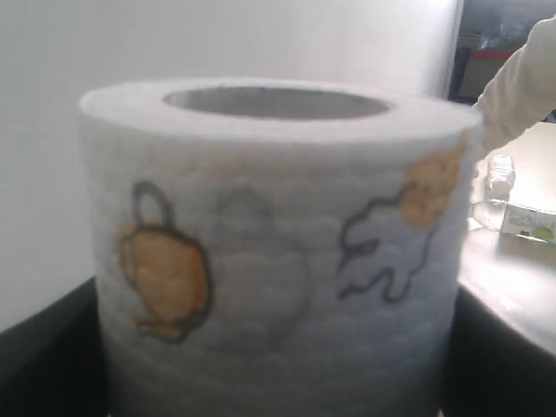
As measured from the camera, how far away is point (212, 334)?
66 millimetres

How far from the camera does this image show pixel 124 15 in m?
0.45

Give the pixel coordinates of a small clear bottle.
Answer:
(500,182)

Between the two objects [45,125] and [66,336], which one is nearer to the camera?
[66,336]

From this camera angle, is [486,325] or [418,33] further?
[418,33]

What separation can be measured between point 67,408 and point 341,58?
97.7 cm

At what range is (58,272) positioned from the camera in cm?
45.3

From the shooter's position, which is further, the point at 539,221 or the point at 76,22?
the point at 539,221

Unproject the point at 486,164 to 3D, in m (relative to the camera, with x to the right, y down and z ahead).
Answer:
(0.588, -0.124, 1.232)

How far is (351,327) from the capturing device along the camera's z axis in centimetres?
6.7

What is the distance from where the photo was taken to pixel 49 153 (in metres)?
0.41

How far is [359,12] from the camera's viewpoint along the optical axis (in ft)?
3.26

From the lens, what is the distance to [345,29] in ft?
3.10

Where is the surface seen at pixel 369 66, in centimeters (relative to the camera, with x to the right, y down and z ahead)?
(23.9, -37.3, 112.6)

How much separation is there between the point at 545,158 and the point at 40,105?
53.48 inches

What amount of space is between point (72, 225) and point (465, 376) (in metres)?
0.45

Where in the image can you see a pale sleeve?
[524, 77]

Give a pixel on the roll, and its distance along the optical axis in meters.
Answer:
[279, 262], 0.062 meters

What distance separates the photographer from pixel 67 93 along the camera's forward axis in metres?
0.41

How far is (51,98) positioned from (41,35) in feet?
0.18
